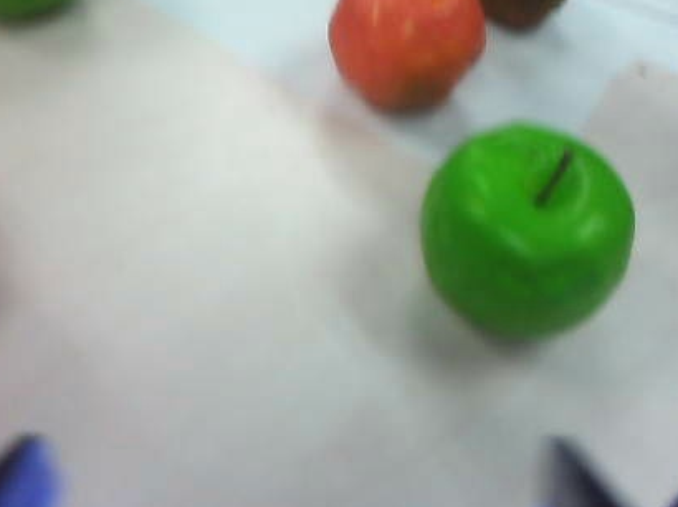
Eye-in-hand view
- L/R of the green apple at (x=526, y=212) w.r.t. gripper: right
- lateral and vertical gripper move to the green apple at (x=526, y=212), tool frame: 3 inches to the right, then 3 inches down
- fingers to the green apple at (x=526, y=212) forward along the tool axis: 6 inches
